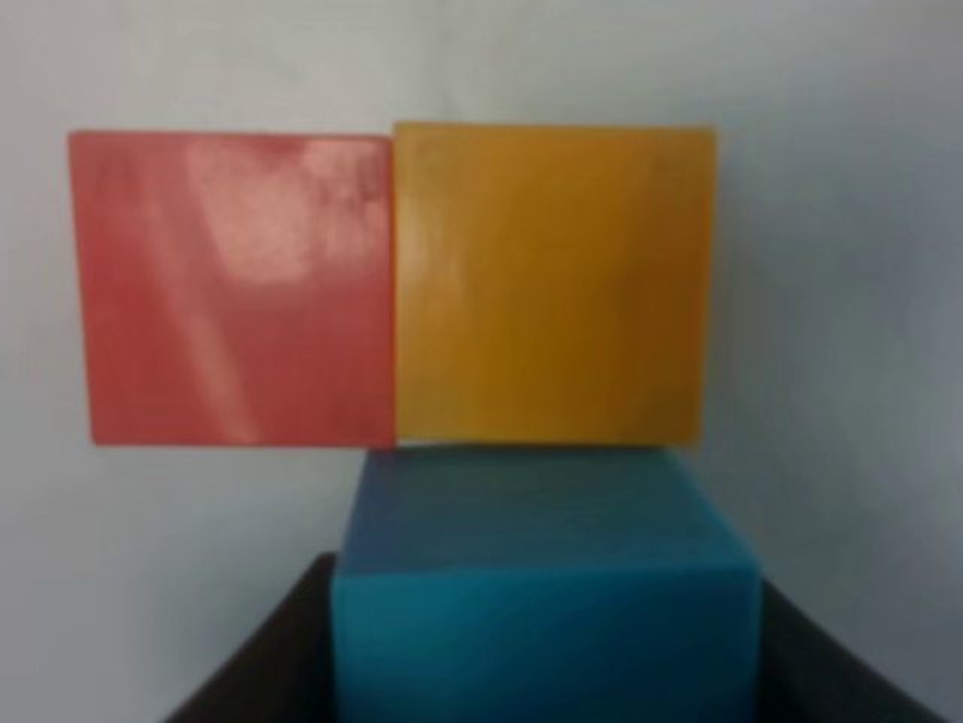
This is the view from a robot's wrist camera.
Prompt: Seen from the camera, which direction should I sweep my arm to get from the light blue cube @ 542,582 over to the red cube @ 238,286: right or left?
Response: left

Prompt: Tap the red cube @ 238,286 on its left side, camera view. Does the red cube @ 238,286 end up farther or closer, relative to the light blue cube @ 542,582?
Response: closer

Prompt: If fog creeps into the image from the bottom edge, which of the light blue cube @ 542,582 or the red cube @ 238,286 is swallowed first?
Response: the light blue cube

Prompt: Picture a shutter sliding up over the image from the bottom. Which gets covered first: the red cube @ 238,286 or the light blue cube @ 542,582?
Response: the light blue cube

